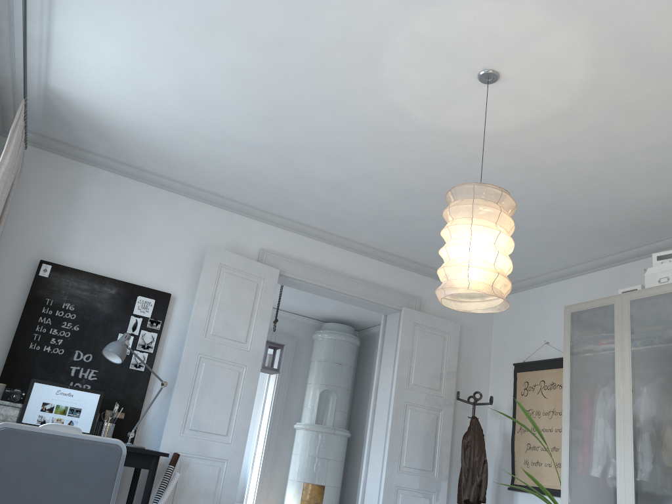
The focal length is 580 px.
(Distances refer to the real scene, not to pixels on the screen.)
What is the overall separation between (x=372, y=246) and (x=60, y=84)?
2.90 meters

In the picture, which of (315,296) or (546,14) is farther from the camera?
(315,296)

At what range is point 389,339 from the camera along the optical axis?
5.56m

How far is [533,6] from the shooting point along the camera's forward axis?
99.9 inches

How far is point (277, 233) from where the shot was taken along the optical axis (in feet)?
16.9

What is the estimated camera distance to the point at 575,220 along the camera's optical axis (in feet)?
14.3

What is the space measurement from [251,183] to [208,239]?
64 cm

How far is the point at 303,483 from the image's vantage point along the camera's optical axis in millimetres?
7289

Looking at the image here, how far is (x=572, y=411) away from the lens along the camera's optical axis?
673 centimetres

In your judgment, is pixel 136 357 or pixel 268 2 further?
pixel 136 357

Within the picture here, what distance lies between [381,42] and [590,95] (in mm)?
1128

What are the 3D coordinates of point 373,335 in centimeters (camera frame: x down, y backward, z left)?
(104, -840, -54)

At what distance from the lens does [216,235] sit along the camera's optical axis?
4873 millimetres

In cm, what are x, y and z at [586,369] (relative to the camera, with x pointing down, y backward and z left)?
(122, -663, -285)

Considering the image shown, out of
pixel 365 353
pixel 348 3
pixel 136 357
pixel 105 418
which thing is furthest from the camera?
pixel 365 353

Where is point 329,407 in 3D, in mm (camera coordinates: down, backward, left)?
(1924, -7748, 92)

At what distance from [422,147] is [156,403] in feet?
8.78

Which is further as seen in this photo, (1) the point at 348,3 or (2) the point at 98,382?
(2) the point at 98,382

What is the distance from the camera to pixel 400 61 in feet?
9.82

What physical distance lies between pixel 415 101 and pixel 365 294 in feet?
7.89

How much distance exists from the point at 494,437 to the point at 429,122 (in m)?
3.39

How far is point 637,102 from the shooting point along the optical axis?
3015 mm

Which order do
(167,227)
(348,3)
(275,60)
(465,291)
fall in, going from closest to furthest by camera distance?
1. (465,291)
2. (348,3)
3. (275,60)
4. (167,227)
